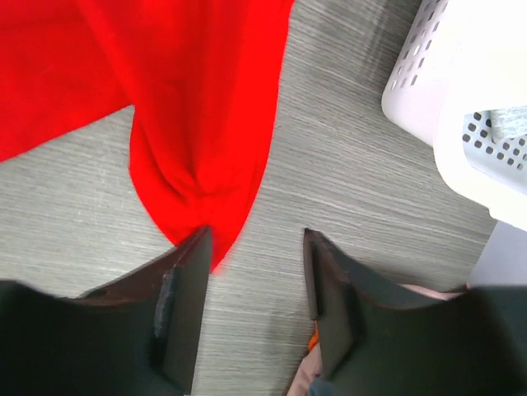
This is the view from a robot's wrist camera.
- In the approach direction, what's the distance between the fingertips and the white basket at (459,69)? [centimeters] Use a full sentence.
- In the gripper's forward direction, the gap from the tips to the white basket at (459,69) measures 4.6 cm.
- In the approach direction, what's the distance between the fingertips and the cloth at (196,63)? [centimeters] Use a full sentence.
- In the gripper's forward direction, the gap from the tips to the cloth at (196,63) measures 10.2 cm.
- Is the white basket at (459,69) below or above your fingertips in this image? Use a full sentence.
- In the image, the white basket at (459,69) is above the fingertips.
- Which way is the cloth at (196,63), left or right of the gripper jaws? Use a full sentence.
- In this image, the cloth at (196,63) sits on the gripper's left.
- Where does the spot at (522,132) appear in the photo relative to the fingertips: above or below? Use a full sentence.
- In the photo, the spot at (522,132) is above the fingertips.
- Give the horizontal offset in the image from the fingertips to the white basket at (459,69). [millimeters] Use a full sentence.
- Centering the tool tip on the white basket at (459,69) calls for a sideways translation of 85 mm right.
